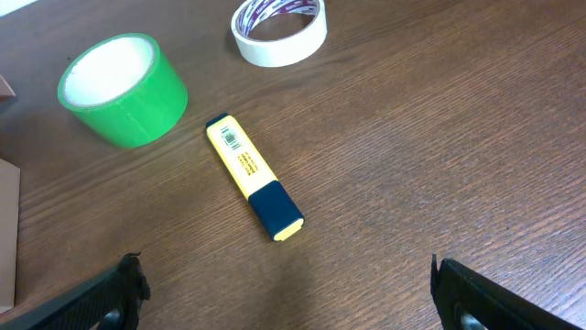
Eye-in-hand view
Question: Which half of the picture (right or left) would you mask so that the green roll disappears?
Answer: left

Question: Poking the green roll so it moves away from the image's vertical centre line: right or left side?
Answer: right

